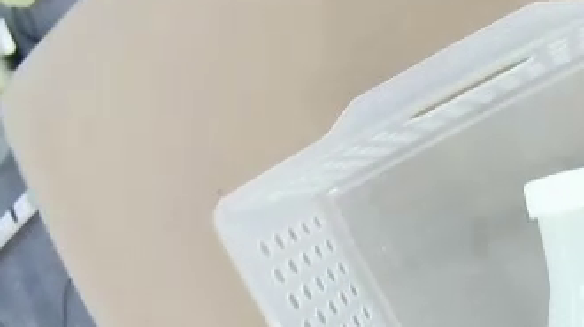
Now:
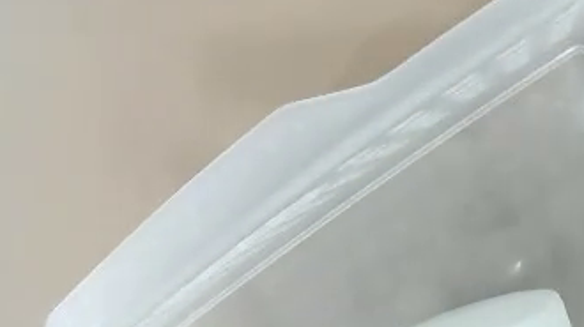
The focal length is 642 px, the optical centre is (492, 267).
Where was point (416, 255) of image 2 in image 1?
[556, 139]
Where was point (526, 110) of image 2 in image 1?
out of view
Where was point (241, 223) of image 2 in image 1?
[493, 64]
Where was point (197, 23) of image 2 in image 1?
out of view
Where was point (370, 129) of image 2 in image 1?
[575, 25]
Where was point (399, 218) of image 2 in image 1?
[549, 113]
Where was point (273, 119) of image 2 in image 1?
[527, 9]
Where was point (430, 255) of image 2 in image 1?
[565, 141]
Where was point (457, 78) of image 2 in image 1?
out of view
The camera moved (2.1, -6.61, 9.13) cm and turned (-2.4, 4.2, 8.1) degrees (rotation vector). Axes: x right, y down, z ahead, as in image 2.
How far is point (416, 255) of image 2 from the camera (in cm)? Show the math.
Match in image 1: (556, 139)
Lens distortion: small
Corrected for the turn = (556, 139) rotated by (2.4, -4.2, -8.1) degrees = (489, 107)
Parallax in y = 107 - 255 = -148 px
Pixels from centre = 107 - 267 = -160 px
Depth = (focal length · move down - pixels from centre · move ahead) / parallax = (642 · (-6.61) - (-160) · 9.13) / (-148) = (-4243.62 - (-1460.8)) / (-148) = -2782.82 / (-148) = 18.8 cm
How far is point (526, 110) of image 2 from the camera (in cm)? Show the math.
Match in image 1: out of view, so can't triangulate
Depth by eye ≈ 17.0 cm
